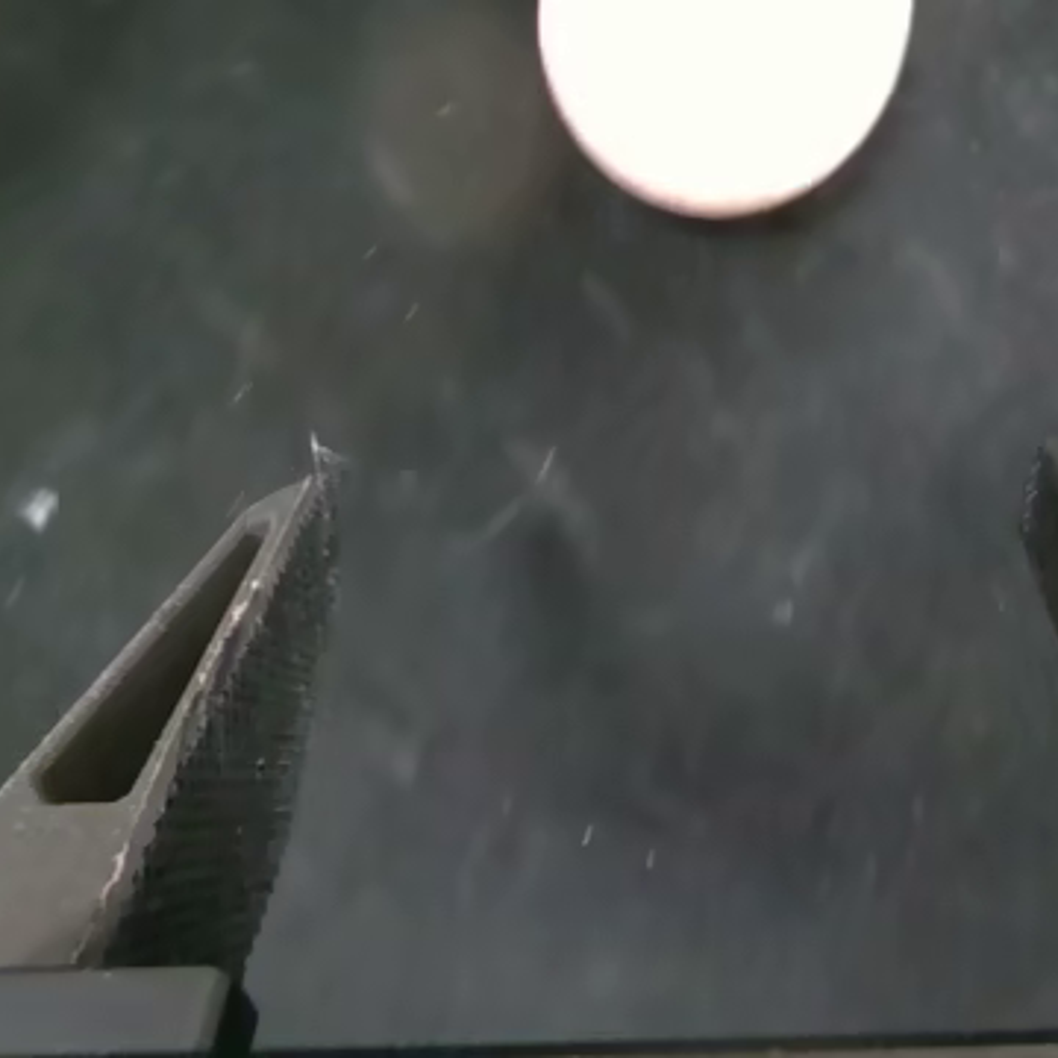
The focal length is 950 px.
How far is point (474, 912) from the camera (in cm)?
19.8
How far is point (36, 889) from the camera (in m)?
0.069
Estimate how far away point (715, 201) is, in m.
0.178
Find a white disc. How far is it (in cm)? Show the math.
Location: (724, 92)
Endpoints: (559, 108), (883, 108)
Span in pixels = 883 - 559 = 324 px
Real span ≈ 6.1 cm
Distance = focal length · real span / span in pixels = 950 · 6.1 / 324 = 17.9 cm
